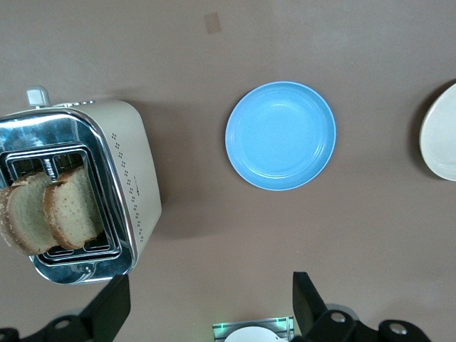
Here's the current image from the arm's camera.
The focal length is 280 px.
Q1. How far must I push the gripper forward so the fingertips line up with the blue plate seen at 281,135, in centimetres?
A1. About 35.5 centimetres.

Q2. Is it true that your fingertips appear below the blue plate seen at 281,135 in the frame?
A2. Yes.

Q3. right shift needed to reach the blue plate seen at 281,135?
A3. Yes

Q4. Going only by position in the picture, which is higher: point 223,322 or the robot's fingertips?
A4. In the picture, the robot's fingertips appear higher than point 223,322.

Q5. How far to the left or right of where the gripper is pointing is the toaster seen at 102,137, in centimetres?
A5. 14.7 centimetres to the left to line up with the toaster seen at 102,137.

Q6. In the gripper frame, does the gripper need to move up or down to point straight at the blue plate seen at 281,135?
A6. In gripper coordinates, pointing straight at the blue plate seen at 281,135 requires the gripper to move up.

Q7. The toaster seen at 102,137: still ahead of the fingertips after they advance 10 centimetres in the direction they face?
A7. Yes

